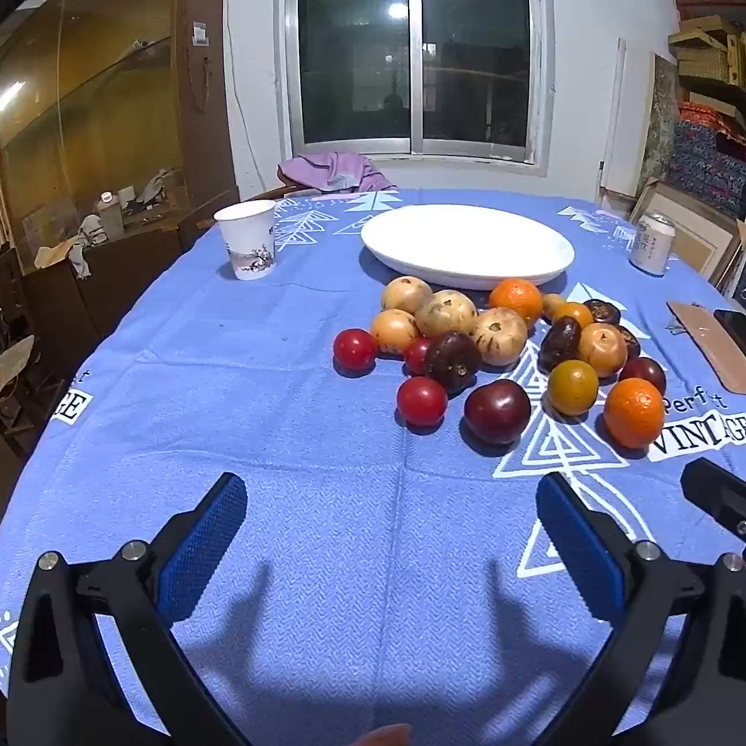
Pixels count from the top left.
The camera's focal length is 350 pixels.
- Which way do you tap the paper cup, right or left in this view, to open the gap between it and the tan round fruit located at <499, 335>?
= left
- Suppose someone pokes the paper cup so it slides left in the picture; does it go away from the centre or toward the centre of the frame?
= away from the centre
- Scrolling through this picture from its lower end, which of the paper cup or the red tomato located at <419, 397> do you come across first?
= the red tomato
